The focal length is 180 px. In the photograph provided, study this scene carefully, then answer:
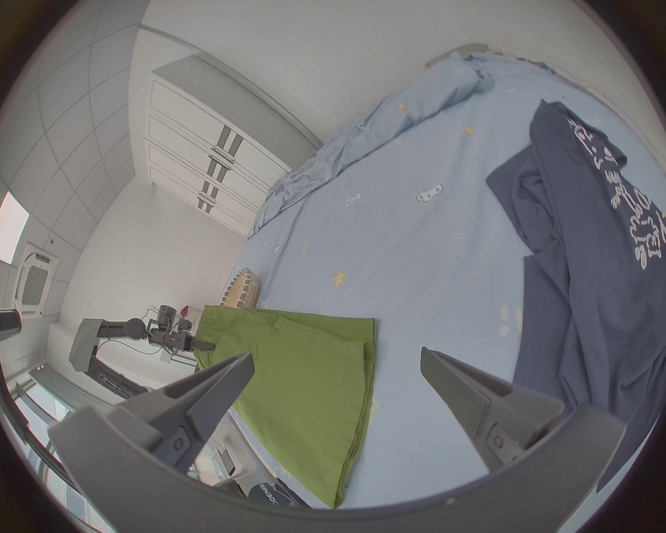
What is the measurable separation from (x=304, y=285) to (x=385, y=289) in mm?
234

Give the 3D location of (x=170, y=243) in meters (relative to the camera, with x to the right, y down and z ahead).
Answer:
(-2.498, -0.380, 2.197)

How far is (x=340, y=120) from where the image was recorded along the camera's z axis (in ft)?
4.287

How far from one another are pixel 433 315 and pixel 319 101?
177.0 cm

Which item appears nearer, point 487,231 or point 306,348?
point 487,231

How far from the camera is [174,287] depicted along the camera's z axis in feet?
7.907

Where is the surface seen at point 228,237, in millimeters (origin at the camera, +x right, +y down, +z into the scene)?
(-1657, -480, 2621)

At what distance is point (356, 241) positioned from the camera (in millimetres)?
387

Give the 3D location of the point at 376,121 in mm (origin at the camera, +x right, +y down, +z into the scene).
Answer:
(157, -513, 517)

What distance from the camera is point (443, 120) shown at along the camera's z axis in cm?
35.1

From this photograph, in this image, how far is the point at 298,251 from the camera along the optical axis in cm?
56.8

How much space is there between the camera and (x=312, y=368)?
280 millimetres

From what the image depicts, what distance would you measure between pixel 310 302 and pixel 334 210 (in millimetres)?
289

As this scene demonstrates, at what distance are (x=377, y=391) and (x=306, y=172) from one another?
0.847 m

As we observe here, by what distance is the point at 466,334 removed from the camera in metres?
0.167

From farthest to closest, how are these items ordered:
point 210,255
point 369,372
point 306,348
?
point 210,255 → point 306,348 → point 369,372

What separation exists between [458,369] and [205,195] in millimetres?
2509

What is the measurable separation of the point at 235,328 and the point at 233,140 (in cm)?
144.8

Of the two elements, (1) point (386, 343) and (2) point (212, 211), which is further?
(2) point (212, 211)

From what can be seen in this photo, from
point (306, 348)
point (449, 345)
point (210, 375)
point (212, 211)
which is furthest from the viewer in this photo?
point (212, 211)

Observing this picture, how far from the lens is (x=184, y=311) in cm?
249.5

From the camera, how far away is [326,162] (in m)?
0.684

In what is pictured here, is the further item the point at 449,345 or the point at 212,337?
the point at 212,337
